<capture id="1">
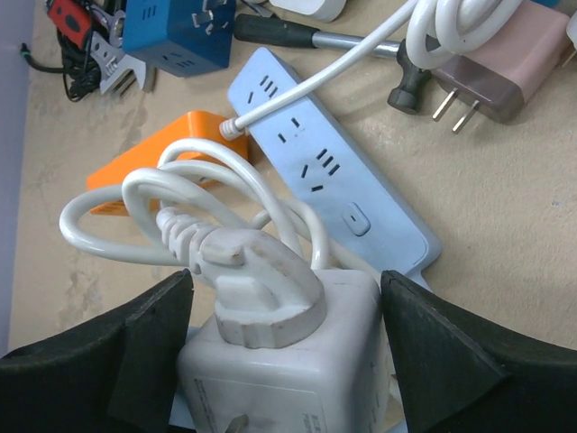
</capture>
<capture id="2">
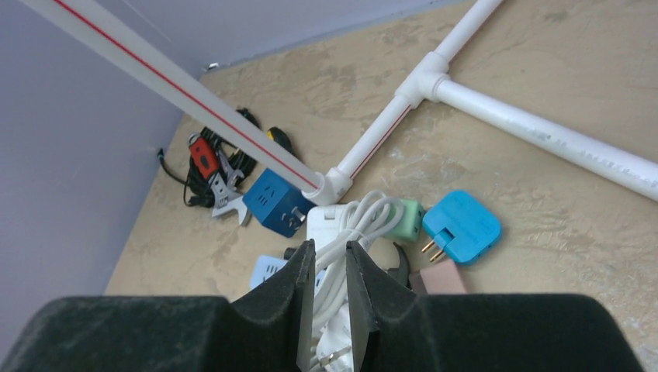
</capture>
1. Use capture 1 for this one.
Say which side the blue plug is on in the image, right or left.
left
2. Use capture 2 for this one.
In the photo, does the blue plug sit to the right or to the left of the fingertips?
right
